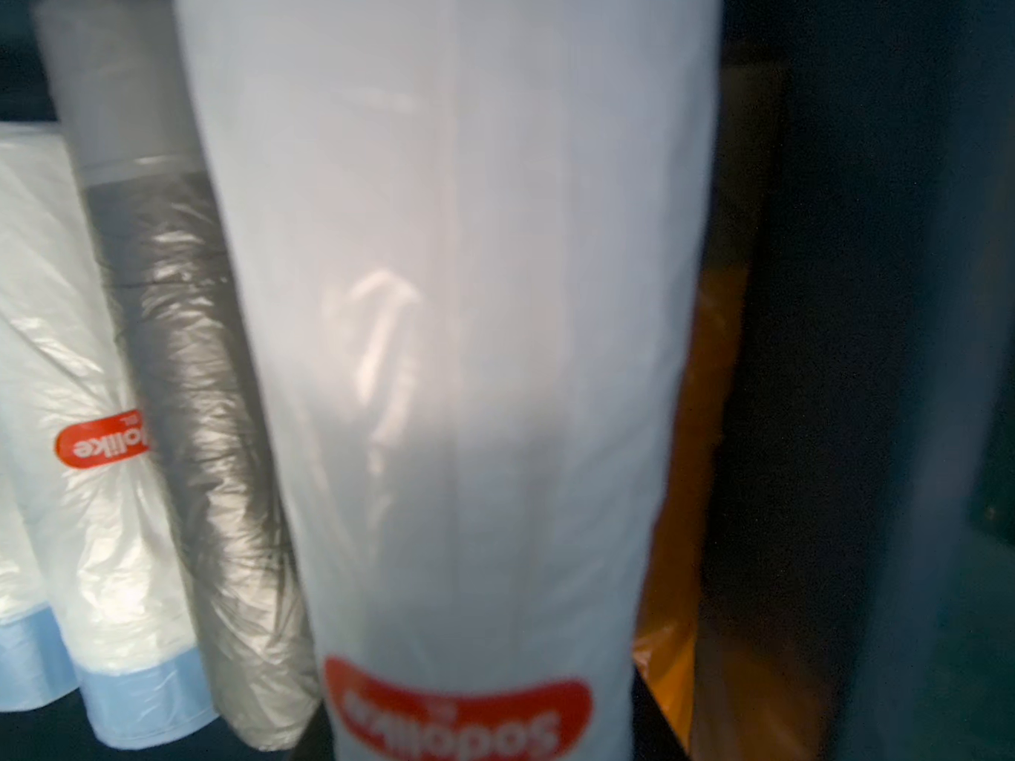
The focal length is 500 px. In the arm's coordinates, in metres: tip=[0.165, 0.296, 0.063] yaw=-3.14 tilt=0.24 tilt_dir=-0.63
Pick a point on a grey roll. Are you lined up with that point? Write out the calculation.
Grey roll: at (107, 38)
Spot straight below the gripper: (490, 636)
Error right in the image ≈ -0.072 m
Error up in the image ≈ 0.103 m
Image right, in the arm's axes = (cos(yaw), sin(yaw)) = (cos(-3.14), sin(-3.14)) = (-1.000, -0.002)
Image up, in the arm's axes = (-sin(yaw), cos(yaw)) = (0.002, -1.000)
Move = error right · image right + error up · image up = -0.072 · (-1.000, -0.002) + 0.103 · (0.002, -1.000) = (0.072, -0.103) m
Target = tip + move = (0.165, 0.296) + (0.072, -0.103) = (0.237, 0.193) m
Length of the move = √(0.072² + (-0.103)²) = 0.126 m
Lined up (within 0.02 m)? 0.126 ≥ 0.02, so no
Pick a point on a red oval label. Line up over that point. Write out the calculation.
Red oval label: at (409, 737)
Spot straight below the gripper: (490, 636)
Error right in the image ≈ -0.005 m
Error up in the image ≈ 0.022 m (measured in the arm's xy plane; from this camera angle, the point appears below the landing spot)
Image right, in the arm's axes = (cos(yaw), sin(yaw)) = (cos(-3.14), sin(-3.14)) = (-1.000, -0.002)
Image up, in the arm's axes = (-sin(yaw), cos(yaw)) = (0.002, -1.000)
Move = error right · image right + error up · image up = -0.005 · (-1.000, -0.002) + 0.022 · (0.002, -1.000) = (0.005, -0.022) m
Target = tip + move = (0.165, 0.296) + (0.005, -0.022) = (0.170, 0.274) m
Length of the move = √(0.005² + (-0.022)²) = 0.023 m
Already lined up (within 0.02 m)? 0.023 ≥ 0.02, so no
